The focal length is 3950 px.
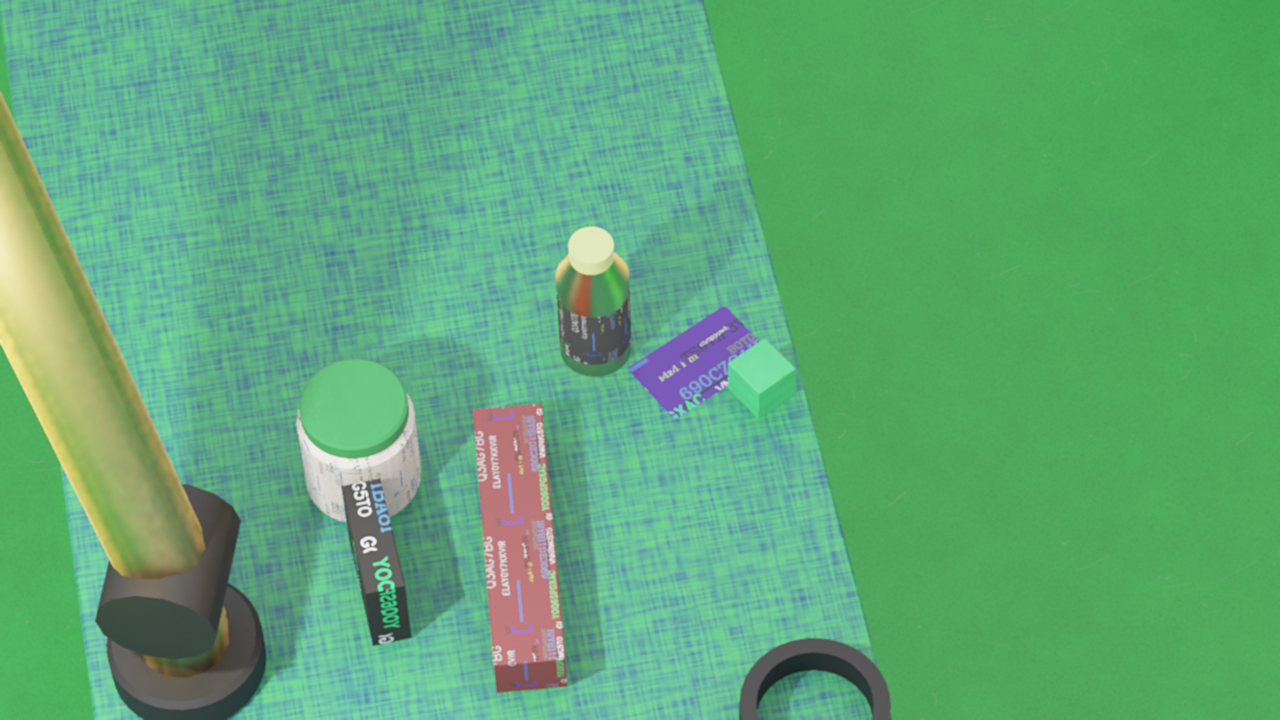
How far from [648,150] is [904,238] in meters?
0.817

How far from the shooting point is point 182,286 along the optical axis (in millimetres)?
2774

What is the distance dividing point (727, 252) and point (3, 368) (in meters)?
0.999

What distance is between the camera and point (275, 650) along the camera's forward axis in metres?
2.609

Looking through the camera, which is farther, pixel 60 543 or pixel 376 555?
pixel 60 543

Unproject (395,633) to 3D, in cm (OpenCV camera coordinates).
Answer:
(-16.1, 18.0, 260.2)

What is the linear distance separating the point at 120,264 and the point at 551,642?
45.4 cm

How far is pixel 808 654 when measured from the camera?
8.452 feet

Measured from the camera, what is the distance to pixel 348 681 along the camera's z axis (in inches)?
102.18

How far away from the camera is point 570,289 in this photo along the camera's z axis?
2.655m

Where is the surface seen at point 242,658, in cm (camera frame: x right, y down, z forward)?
(-25.8, 19.4, 256.6)

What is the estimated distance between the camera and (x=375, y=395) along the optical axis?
8.550ft

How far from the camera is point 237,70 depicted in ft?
9.450

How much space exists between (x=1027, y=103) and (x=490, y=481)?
1.203 m

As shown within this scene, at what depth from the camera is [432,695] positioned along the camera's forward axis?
258.9cm

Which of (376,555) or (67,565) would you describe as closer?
(376,555)

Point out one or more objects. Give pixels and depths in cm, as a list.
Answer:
- bottle [593, 305]: 265.5 cm

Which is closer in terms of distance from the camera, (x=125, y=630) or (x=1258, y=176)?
(x=125, y=630)
